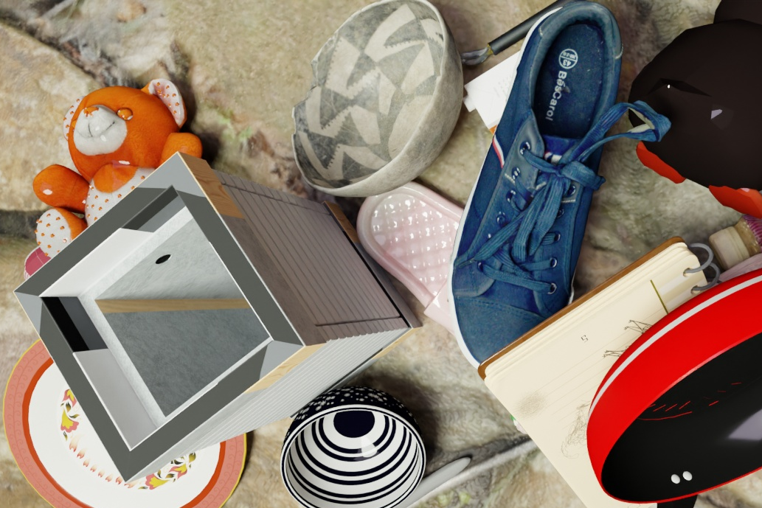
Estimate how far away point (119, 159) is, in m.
0.596
